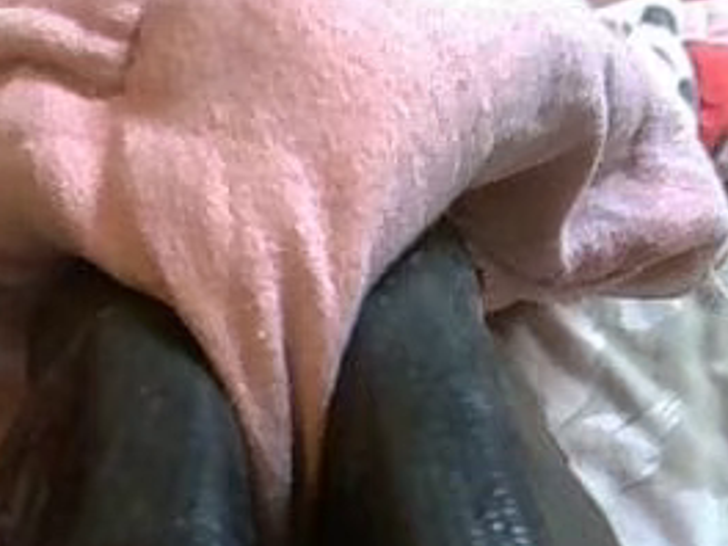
### Is the surface at (704, 384) more remote from the camera than the surface at (368, 53)? Answer yes or no.
yes

### Estimate the camera's range to the surface at (704, 483).
37.8 centimeters

### Tell me how far into the scene the surface at (472, 34) sits, measured from the camera.
8.3 centimeters

### What's the camera depth reading for the surface at (379, 260)?
6.9 centimeters

### From where this photo was taken, how far away is the surface at (153, 95)?
7.7 centimeters

